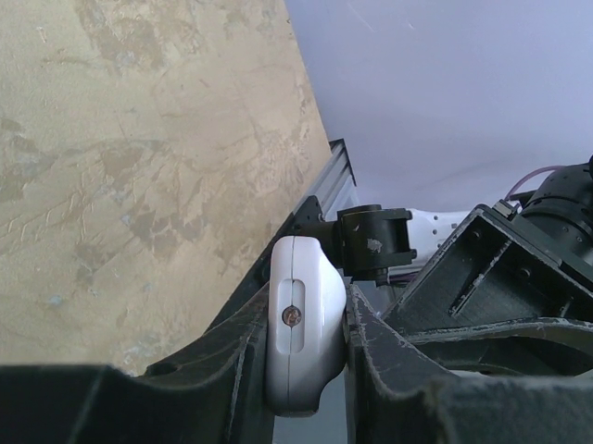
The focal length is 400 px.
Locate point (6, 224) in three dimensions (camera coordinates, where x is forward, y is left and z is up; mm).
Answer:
(236, 161, -1)

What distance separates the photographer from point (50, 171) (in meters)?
0.262

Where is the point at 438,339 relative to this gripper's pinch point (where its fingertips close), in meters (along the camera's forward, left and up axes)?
(0.026, -0.058, -0.028)

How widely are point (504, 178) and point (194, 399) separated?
2.485 ft

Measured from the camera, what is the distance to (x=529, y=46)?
579mm

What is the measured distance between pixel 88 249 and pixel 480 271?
0.245 metres

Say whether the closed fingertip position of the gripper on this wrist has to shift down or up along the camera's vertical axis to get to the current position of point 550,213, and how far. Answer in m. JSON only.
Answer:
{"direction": "up", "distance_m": 0.031}

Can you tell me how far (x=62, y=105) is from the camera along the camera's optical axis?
0.276m

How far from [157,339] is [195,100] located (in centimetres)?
22.3

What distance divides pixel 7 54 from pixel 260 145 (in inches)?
10.85

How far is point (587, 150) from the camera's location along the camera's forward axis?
0.627 meters

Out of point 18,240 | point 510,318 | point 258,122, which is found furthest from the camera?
point 258,122

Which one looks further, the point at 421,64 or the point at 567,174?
the point at 421,64

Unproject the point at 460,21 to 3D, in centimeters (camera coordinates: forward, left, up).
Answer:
(59.4, -25.4, 31.1)

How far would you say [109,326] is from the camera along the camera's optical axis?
28.4 centimetres

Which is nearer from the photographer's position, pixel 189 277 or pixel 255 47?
pixel 189 277

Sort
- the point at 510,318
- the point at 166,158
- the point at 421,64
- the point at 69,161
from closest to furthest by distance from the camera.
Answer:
the point at 510,318 < the point at 69,161 < the point at 166,158 < the point at 421,64

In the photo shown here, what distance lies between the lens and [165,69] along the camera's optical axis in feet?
1.199

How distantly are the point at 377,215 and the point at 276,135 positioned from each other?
0.595ft

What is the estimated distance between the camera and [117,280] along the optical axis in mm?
293

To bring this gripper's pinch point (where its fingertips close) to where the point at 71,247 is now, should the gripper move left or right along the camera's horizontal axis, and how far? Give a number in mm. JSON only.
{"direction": "left", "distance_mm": 150}

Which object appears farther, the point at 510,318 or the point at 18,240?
the point at 18,240

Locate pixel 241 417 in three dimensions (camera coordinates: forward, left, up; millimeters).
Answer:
(76, 10, -37)

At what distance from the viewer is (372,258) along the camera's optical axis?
1.457ft

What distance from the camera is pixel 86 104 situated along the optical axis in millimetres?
291

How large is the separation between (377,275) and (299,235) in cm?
11.7

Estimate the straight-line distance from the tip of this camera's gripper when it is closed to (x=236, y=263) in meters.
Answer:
0.280
